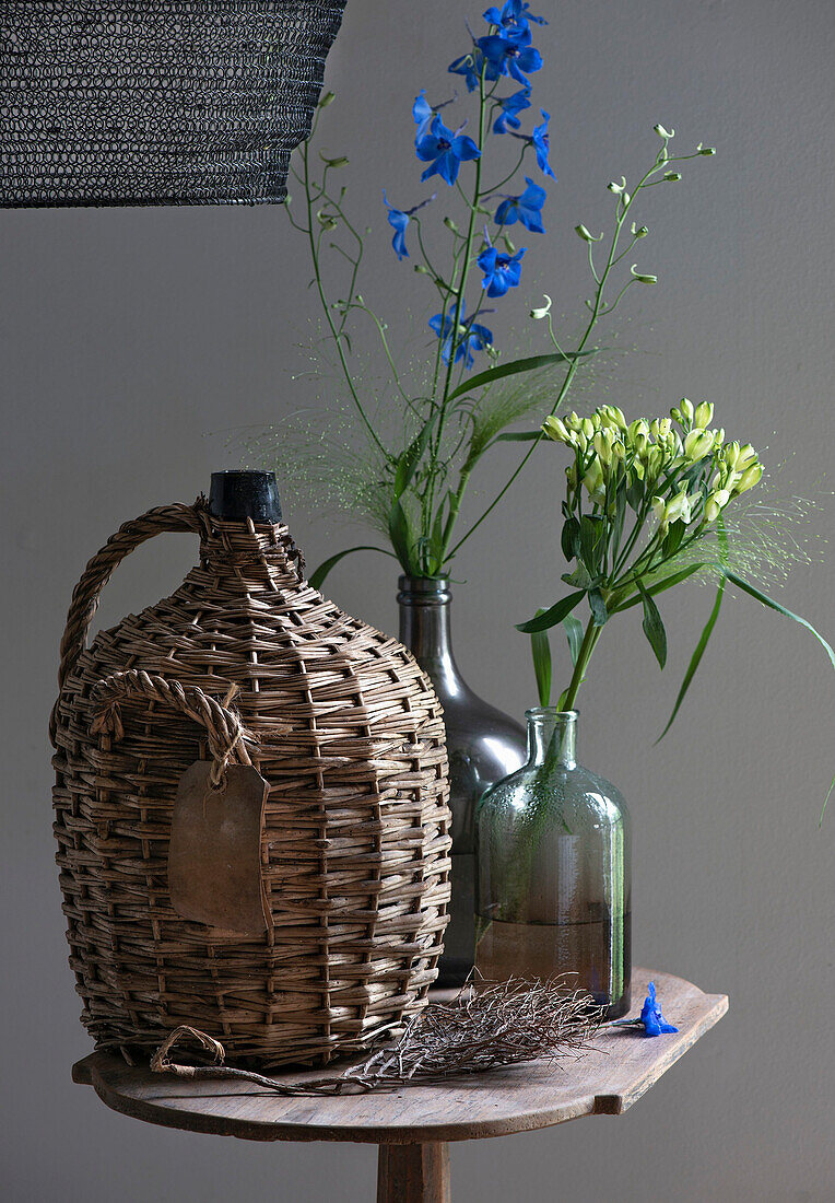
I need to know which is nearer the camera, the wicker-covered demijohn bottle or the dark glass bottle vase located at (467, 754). The wicker-covered demijohn bottle.
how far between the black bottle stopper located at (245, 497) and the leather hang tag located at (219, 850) 0.26 metres.
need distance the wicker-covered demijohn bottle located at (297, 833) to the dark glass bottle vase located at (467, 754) 0.25 metres.
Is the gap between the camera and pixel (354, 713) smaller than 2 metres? Yes.
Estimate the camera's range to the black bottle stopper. 1.33 metres.
